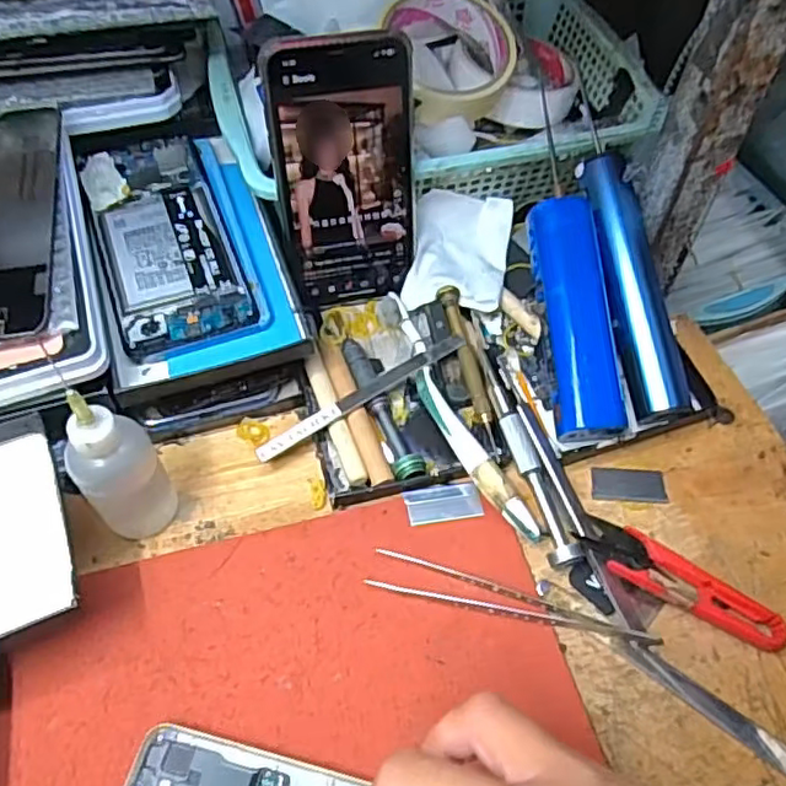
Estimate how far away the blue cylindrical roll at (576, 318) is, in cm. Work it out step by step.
Opposite edges: (557, 197), (593, 438)
Physical size across the view ≈ 13.4 cm
Apparent size = √((593 − 557)² + (438 − 197)²) = 244 px
Focal length ≈ 720 px
Depth = focal length × physical size ÷ apparent size = 720 × 13.4 ÷ 244 = 39.5 cm
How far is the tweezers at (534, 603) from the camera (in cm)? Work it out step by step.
Opposite edges: (366, 581), (660, 643)
Physical size across the view ≈ 14.1 cm
Apparent size = √((660 − 366)² + (643 − 581)²) = 300 px
Depth = focal length × physical size ÷ apparent size = 720 × 14.1 ÷ 300 = 33.8 cm
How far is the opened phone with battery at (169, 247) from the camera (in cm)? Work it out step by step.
Opposite edges: (133, 144), (195, 341)
Physical size across the view ≈ 11.9 cm
Apparent size = √((195 − 133)² + (341 − 144)²) = 207 px
Depth = focal length × physical size ÷ apparent size = 720 × 11.9 ÷ 207 = 41.4 cm
